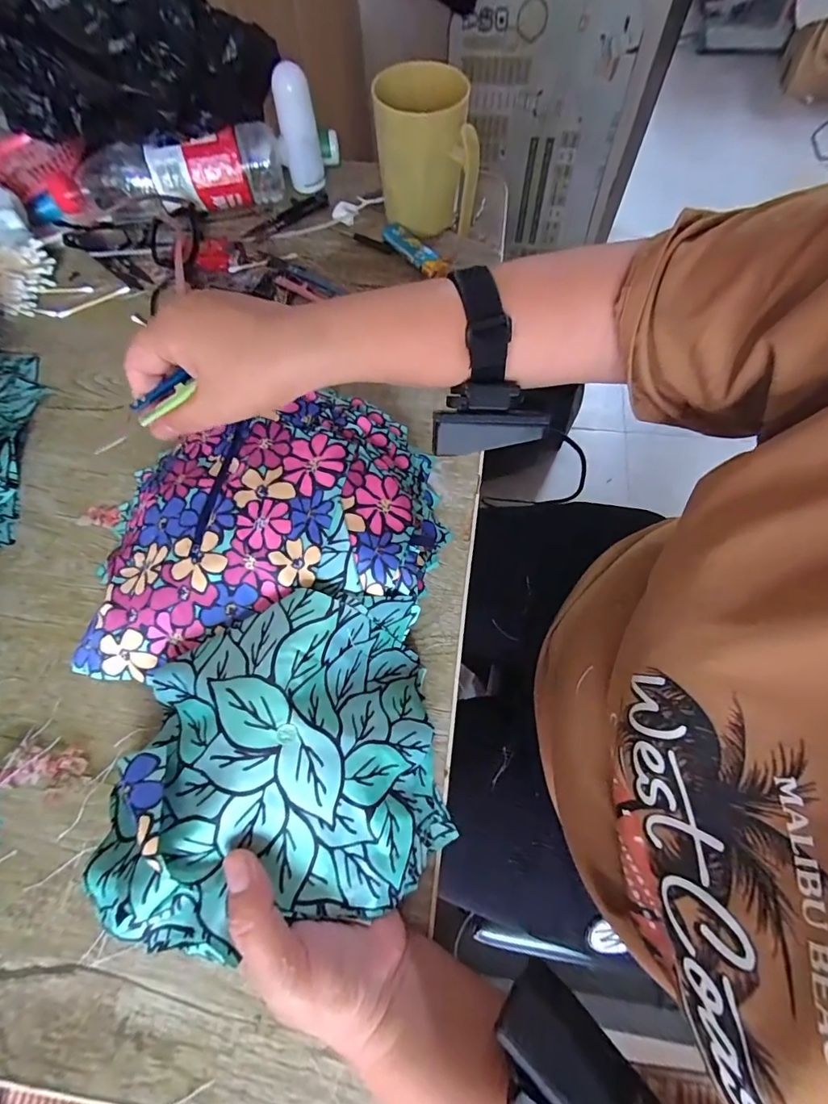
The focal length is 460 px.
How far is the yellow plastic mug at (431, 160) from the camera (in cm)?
43.9
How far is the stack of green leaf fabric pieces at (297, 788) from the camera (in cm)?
25.6
